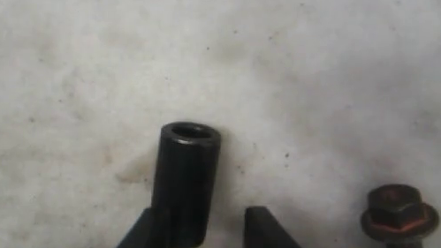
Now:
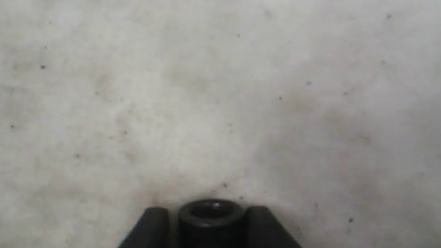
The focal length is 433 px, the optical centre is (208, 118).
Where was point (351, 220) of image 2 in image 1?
[288, 155]
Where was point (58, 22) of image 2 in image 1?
out of view
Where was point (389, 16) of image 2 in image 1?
out of view
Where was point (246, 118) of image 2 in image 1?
[181, 70]
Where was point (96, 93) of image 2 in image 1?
[42, 60]
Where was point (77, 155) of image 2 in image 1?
[32, 119]
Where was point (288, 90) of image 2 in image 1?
[217, 40]
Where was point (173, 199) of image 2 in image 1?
[124, 151]
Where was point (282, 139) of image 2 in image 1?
[216, 87]
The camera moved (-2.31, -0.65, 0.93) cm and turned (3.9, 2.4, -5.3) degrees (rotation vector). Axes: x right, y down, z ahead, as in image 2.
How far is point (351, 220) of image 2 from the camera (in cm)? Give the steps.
Match in image 1: (288, 155)
Lens distortion: small
Corrected for the turn = (288, 155) rotated by (-3.9, -2.4, 5.3) degrees = (265, 191)
Shift in x = 265 − 351 = -86 px
Pixels from centre = 265 − 208 = 57 px
Depth = (focal length × move right − pixels from centre × move ahead) / shift = (433 × (-2.31) − 57 × 0.93) / (-86) = (-1000.23 − 53.01) / (-86) = -1053.24 / (-86) = 12.2 cm
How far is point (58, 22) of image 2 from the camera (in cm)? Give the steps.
Match in image 1: out of view, so can't triangulate
Depth by eye ≈ 11.9 cm
